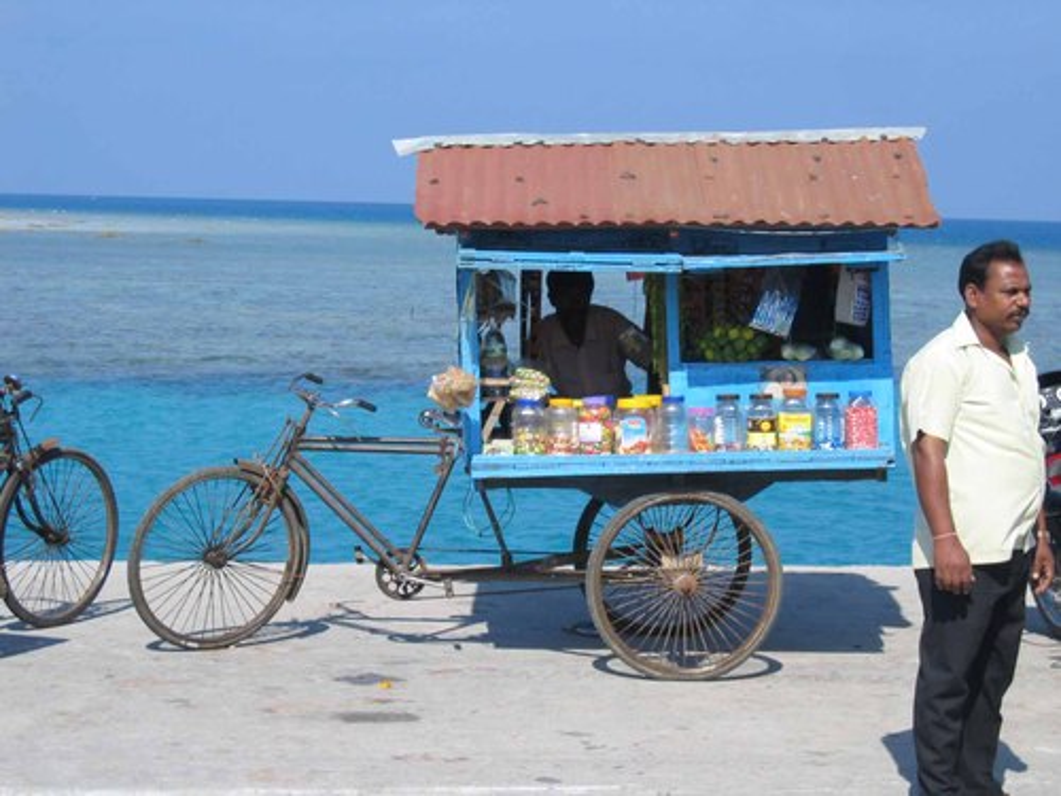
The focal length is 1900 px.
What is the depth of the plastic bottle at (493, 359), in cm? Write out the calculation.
Endpoints: (495, 321), (495, 397)
Physical size ≈ 30.0 cm
Apparent size = 397 - 321 = 76 px
Distance from the camera = focal length · physical size / apparent size = 1900 · 30.0 / 76 = 750.0 cm
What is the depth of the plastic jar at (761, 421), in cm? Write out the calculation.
Endpoints: (761, 393), (761, 450)
Physical size ≈ 21.8 cm
Apparent size = 450 - 393 = 57 px
Distance from the camera = focal length · physical size / apparent size = 1900 · 21.8 / 57 = 726.7 cm
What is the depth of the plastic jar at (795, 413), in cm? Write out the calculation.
Endpoints: (795, 383), (795, 450)
Physical size ≈ 25.8 cm
Apparent size = 450 - 383 = 67 px
Distance from the camera = focal length · physical size / apparent size = 1900 · 25.8 / 67 = 731.6 cm
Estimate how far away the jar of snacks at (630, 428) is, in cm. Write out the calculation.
Endpoints: (631, 396), (634, 454)
Physical size ≈ 22.3 cm
Apparent size = √((634 - 631)² + (454 - 396)²) = 58 px
Distance from the camera = focal length · physical size / apparent size = 1900 · 22.3 / 58 = 730.5 cm
